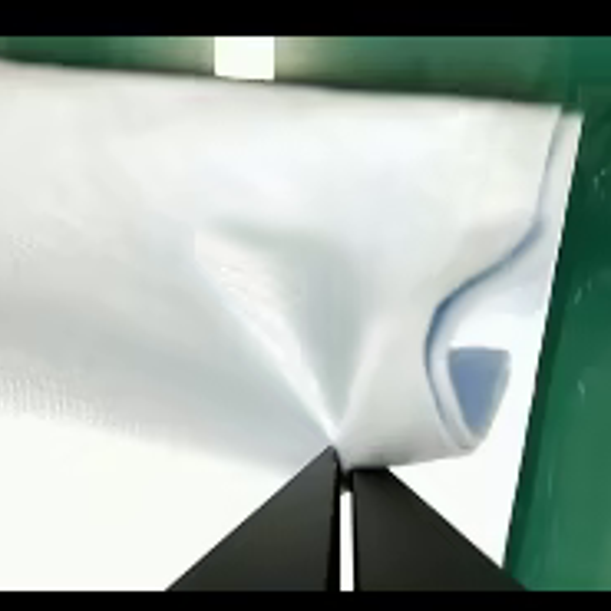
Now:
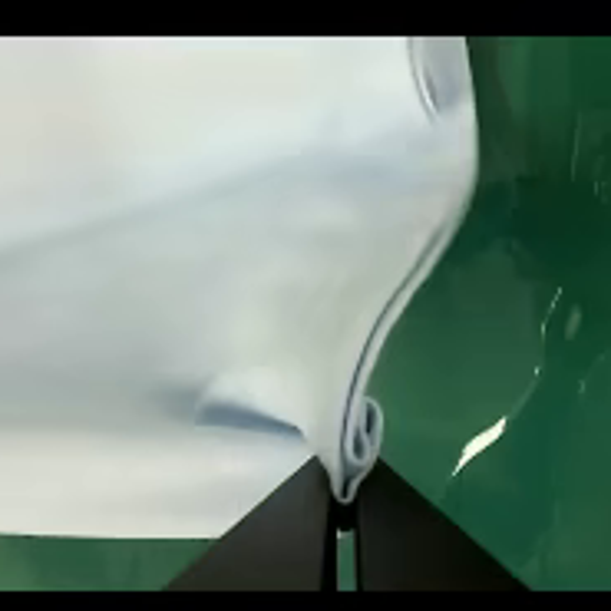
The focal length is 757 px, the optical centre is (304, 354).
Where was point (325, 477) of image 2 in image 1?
on the gripper
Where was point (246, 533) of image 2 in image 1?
on the gripper
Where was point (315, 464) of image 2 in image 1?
on the gripper
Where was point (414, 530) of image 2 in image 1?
on the gripper
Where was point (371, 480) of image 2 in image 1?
on the gripper
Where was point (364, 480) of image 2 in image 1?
on the gripper
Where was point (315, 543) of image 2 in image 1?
on the gripper
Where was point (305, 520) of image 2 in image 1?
on the gripper
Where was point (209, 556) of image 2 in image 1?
on the gripper
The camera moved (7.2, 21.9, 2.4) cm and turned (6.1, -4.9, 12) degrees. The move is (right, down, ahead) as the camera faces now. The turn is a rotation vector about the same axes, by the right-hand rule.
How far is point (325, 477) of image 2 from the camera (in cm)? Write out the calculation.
In image 1: it moves with the camera, so can't triangulate
Depth ≈ 14.7 cm
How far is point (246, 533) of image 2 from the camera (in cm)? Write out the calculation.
In image 1: it moves with the camera, so can't triangulate
Depth ≈ 12.1 cm
